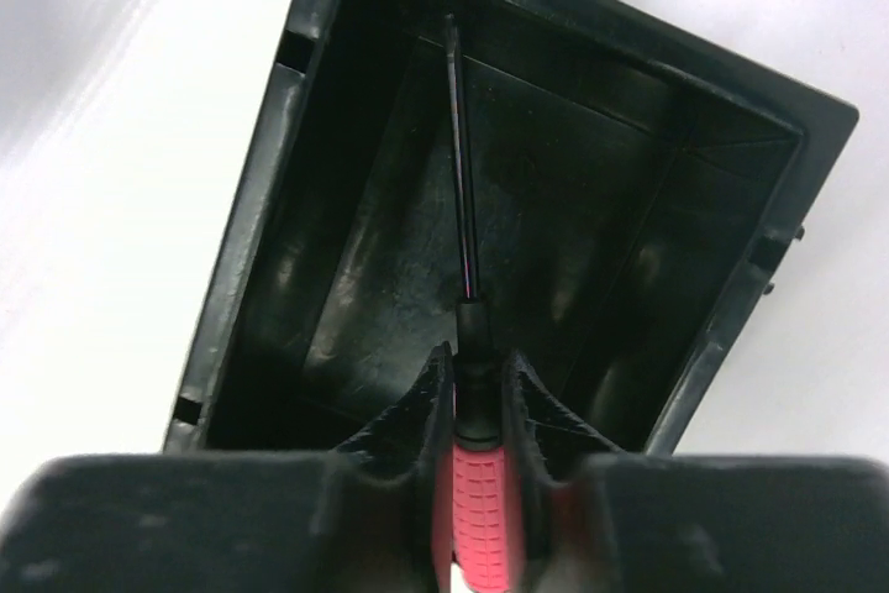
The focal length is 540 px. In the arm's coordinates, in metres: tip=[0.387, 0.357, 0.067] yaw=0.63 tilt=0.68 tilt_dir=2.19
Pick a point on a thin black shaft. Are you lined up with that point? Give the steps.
Thin black shaft: pixel (462, 161)
Where the gripper would land if lowered straight down: (481, 312)
Error right in the picture ≈ -0.004 m
Error up in the picture ≈ 0.052 m
Picture right, in the arm's axes = (cos(yaw), sin(yaw)) = (cos(0.63), sin(0.63)) = (0.808, 0.589)
Picture up, in the arm's axes = (-sin(yaw), cos(yaw)) = (-0.589, 0.808)
Move = error right · picture right + error up · picture up = -0.004 · (0.808, 0.589) + 0.052 · (-0.589, 0.808) = (-0.034, 0.040) m
Target = tip + move = (0.387, 0.357) + (-0.034, 0.040) = (0.353, 0.397) m
Length of the move = √((-0.034)² + 0.040²) = 0.052 m
Lined up (within 0.02 m)? 0.052 ≥ 0.02, so no
